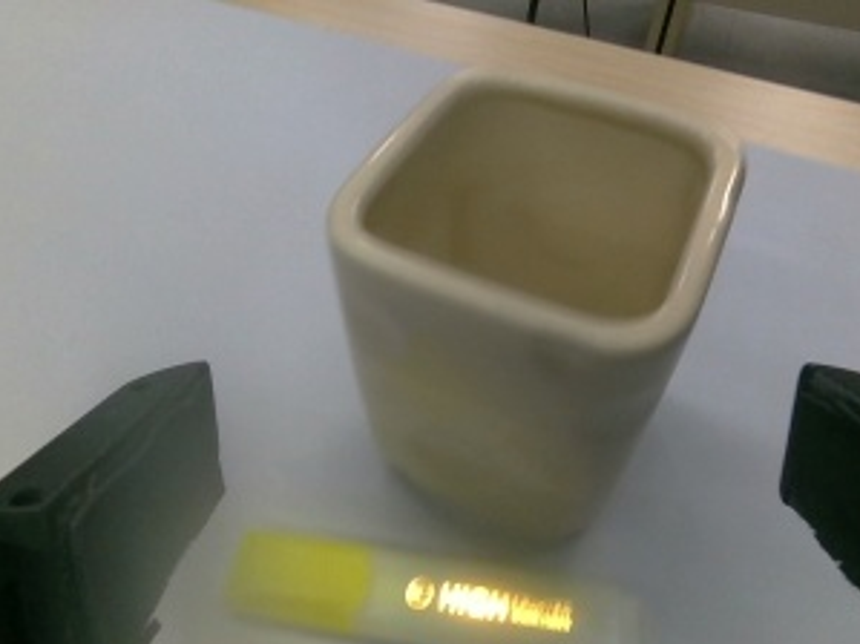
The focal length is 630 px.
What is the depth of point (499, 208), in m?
0.199
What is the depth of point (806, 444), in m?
0.086
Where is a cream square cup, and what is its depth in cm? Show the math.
Location: (530, 219)
Opposite edges: (422, 491), (583, 88)
Apparent size = sqrt((583 - 422)**2 + (491 - 88)**2) = 434 px
Actual size ~ 12.9 cm
Depth = focal length * actual size / apparent size = 630 * 12.9 / 434 = 18.7 cm
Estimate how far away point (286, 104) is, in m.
0.342
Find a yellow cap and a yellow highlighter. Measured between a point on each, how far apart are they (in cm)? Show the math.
Yellow cap: pixel (300, 576), depth ~ 18.2 cm
Yellow highlighter: pixel (450, 608), depth ~ 18.1 cm
Difference in the image plane ~ 4.5 cm
Depth difference = 18.2 - 18.1 = 0.1 cm
Total distance = sqrt(difference in the image plane**2 + depth difference**2) = sqrt(4.5**2 + 0.1**2) = 4.5 cm
